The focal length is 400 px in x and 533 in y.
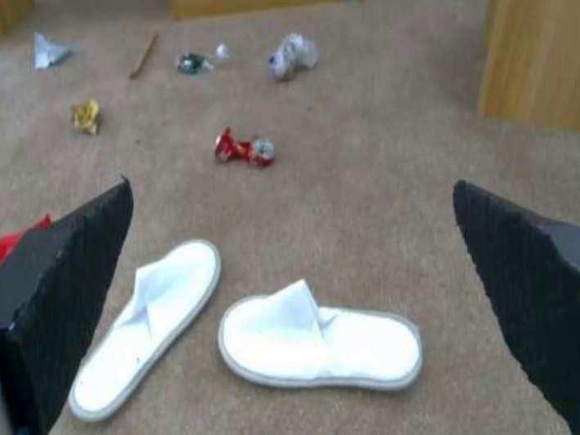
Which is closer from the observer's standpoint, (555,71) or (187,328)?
(187,328)

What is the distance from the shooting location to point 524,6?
0.777 meters

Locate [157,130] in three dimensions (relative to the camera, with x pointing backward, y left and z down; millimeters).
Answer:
(-925, 319, -156)

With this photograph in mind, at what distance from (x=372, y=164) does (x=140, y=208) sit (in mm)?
469

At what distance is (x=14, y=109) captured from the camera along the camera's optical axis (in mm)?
1026

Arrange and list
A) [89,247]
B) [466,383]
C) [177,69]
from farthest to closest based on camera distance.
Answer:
[177,69]
[466,383]
[89,247]

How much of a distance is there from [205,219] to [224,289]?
0.141 meters

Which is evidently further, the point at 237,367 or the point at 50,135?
the point at 50,135

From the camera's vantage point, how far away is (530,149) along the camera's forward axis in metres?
0.825

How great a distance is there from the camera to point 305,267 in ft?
2.161

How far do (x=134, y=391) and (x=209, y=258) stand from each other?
0.619 ft

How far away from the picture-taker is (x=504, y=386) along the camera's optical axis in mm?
530

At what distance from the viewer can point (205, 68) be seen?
3.662 ft

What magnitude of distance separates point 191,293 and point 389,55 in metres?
0.797

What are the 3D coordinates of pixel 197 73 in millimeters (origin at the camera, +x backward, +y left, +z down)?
(-1097, 264, -307)

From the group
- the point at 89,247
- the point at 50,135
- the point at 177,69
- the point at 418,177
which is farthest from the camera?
the point at 177,69

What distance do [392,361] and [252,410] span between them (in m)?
0.189

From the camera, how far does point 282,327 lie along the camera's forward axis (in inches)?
21.90

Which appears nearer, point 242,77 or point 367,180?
point 367,180

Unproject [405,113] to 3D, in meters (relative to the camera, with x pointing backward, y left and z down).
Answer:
(-0.930, -0.264, -0.183)

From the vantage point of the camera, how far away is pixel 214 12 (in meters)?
1.360

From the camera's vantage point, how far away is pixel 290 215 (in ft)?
2.404

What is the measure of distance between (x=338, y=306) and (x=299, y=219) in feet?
0.532
